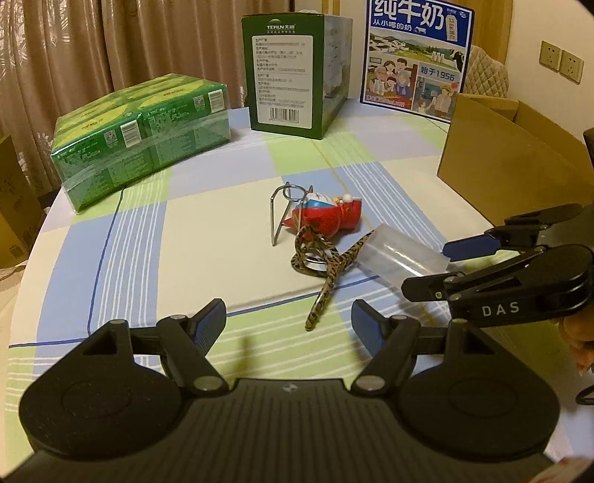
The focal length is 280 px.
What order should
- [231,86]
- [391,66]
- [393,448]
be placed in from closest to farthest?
1. [393,448]
2. [391,66]
3. [231,86]

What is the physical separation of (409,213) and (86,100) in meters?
1.453

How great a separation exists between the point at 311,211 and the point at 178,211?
16.1 cm

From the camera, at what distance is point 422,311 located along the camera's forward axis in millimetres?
209

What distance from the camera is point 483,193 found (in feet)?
0.926

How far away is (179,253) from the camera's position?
0.256 meters

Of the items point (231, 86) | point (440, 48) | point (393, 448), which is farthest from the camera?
point (231, 86)

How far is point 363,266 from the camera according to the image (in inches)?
9.68

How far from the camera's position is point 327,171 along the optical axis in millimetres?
355

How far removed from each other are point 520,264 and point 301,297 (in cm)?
16.6

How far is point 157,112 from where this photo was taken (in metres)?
0.309

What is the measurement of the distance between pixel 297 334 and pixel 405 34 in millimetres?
578

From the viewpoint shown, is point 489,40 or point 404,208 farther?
point 489,40

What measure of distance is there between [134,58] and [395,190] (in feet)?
4.131

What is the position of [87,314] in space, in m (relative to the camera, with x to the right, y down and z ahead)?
(-0.190, 0.073, 0.201)

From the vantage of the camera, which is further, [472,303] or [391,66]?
[391,66]

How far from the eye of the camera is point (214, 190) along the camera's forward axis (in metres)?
0.328

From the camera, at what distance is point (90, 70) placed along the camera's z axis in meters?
0.872

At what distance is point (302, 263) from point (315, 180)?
142mm

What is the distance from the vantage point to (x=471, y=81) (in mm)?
563

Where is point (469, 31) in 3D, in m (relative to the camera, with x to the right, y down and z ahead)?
(0.360, -0.411, 0.350)

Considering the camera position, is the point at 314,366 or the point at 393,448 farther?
the point at 314,366

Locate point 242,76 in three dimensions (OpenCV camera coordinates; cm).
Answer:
(-22.6, -76.2, 115.4)
